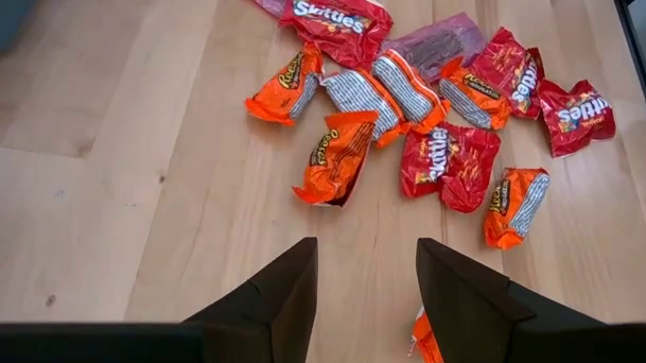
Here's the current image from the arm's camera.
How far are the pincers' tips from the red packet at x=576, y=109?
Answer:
276 millimeters
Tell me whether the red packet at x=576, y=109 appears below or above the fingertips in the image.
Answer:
above
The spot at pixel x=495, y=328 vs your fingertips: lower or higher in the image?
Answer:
lower
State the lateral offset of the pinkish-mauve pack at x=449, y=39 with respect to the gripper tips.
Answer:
right: 86 millimeters
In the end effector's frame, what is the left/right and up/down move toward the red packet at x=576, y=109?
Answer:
right: 188 millimeters; up: 24 millimeters
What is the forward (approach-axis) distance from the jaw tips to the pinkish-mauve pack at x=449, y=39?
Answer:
242 millimeters
